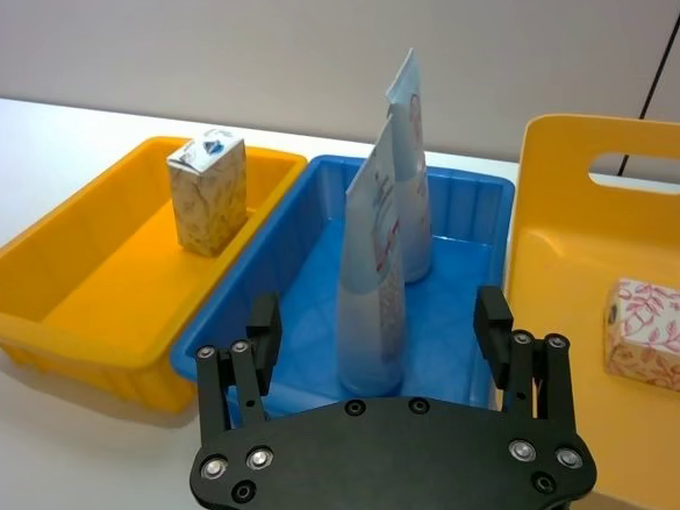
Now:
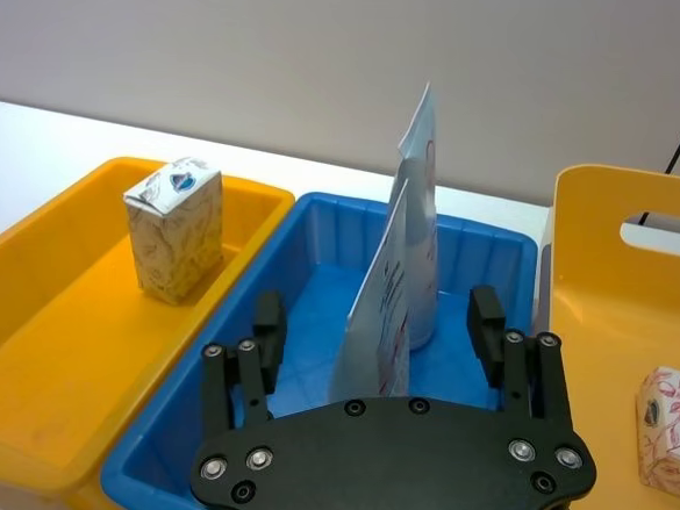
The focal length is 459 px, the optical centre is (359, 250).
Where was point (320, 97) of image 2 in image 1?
[325, 78]
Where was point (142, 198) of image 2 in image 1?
[182, 160]
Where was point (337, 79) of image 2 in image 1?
[339, 61]
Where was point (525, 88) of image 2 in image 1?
[506, 57]
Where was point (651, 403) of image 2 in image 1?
[612, 307]
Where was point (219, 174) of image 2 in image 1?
[242, 142]
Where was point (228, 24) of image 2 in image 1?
[241, 18]
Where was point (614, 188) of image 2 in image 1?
[579, 134]
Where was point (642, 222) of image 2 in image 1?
[621, 174]
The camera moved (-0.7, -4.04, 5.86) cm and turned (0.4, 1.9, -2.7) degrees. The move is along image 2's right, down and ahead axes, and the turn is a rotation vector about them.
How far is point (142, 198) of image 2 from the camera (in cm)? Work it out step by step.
In image 1: (182, 160)
Lens distortion: small
With the camera's turn undone = (182, 160) rotated by (-0.4, -1.9, 2.7) degrees = (169, 153)
Parallax in y = 153 - 198 = -45 px
Pixels from centre = 153 - 250 = -97 px
Depth = (focal length * move down - pixels from centre * move ahead) / parallax = (459 * (-4.04) - (-97) * 5.86) / (-45) = (-1854.36 - (-568.42)) / (-45) = -1285.94 / (-45) = 28.6 cm
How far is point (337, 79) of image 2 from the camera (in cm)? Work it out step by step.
In image 1: (339, 61)
Lens distortion: small
With the camera's turn undone = (339, 61) rotated by (-0.4, -1.9, 2.7) degrees = (333, 63)
Parallax in y = 63 - 79 = -16 px
Pixels from centre = 63 - 250 = -187 px
Depth = (focal length * move down - pixels from centre * move ahead) / parallax = (459 * (-4.04) - (-187) * 5.86) / (-16) = (-1854.36 - (-1095.82)) / (-16) = -758.54 / (-16) = 47.4 cm
